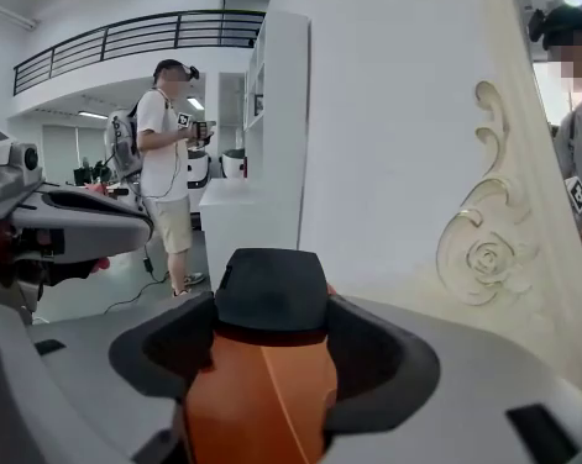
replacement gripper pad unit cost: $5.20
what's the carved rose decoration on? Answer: It's on the cream-coloured ornate frame on the right.
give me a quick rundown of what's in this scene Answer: It's a bright indoor space with white walls and a black-railed balcony above. A person in a white t-shirt, light shorts and a backpack stands on the left wearing gear on their head, and part of another person shows at the right edge. An orange and black device fills the bottom foreground, and there's a cream ornate carved frame on the right.
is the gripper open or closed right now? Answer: I can't tell for sure from this view whether the gripper is open or closed.
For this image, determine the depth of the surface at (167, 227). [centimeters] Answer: 97.8
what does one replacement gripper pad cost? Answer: One replacement gripper pad costs $5.20.
